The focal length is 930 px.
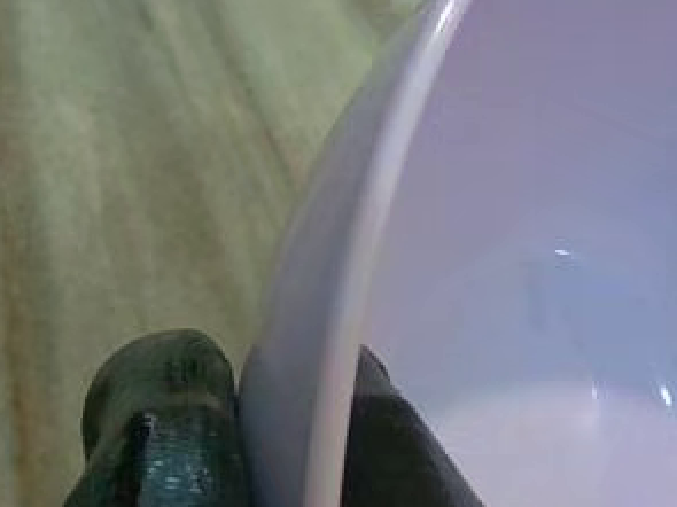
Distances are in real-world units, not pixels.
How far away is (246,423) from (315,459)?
0.013 meters

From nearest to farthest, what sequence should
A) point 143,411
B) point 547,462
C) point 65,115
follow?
point 143,411 → point 547,462 → point 65,115

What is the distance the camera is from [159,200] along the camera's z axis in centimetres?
25.6

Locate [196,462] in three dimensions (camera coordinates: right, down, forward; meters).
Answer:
(-0.011, 0.015, 0.067)

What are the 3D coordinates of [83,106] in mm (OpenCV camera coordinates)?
(-74, -43, 267)

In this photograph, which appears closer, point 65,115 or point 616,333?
point 616,333

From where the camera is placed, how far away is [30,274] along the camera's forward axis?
0.680ft

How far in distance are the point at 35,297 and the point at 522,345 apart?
0.116 m

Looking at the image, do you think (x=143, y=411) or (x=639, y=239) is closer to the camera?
(x=143, y=411)

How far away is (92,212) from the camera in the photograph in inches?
9.31

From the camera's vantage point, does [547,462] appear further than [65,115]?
No

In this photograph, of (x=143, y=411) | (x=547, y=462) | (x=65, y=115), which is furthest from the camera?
(x=65, y=115)

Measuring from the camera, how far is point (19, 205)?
8.74 inches

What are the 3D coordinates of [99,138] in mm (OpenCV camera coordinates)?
(-68, -33, 261)

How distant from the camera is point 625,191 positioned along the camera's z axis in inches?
5.46

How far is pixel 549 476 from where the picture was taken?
139 millimetres

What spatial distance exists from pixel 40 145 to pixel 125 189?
0.083 feet

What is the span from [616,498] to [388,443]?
0.087 meters

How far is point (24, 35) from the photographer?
0.903 ft

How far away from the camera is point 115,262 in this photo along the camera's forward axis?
0.749 feet

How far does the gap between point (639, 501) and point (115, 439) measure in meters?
0.102

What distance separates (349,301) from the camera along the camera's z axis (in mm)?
68

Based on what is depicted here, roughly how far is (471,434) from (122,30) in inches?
8.97
